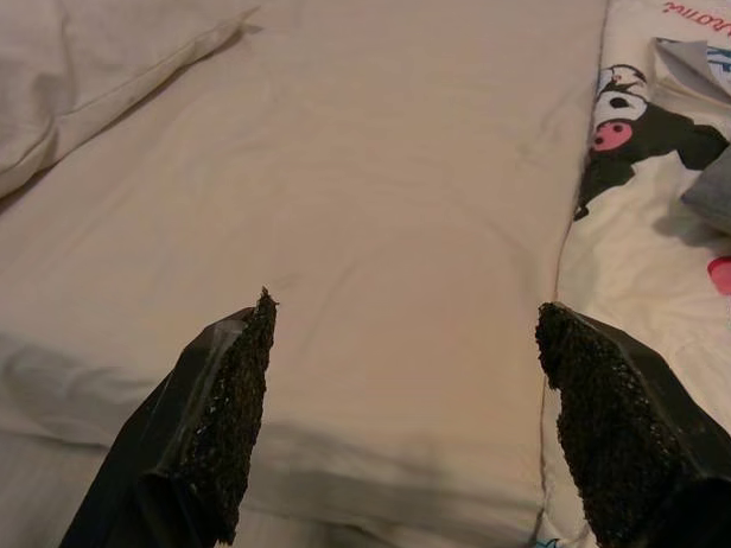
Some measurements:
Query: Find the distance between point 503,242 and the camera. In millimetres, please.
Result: Its depth is about 471 millimetres.
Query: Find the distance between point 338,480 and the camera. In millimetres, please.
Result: Its depth is about 411 millimetres.
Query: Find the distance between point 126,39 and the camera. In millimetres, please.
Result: Its depth is about 572 millimetres.
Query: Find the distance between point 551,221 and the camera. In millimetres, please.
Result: Its depth is about 482 millimetres.
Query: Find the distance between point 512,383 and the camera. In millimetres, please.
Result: Its depth is about 391 millimetres.
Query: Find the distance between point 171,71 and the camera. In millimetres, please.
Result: Its depth is about 614 millimetres.
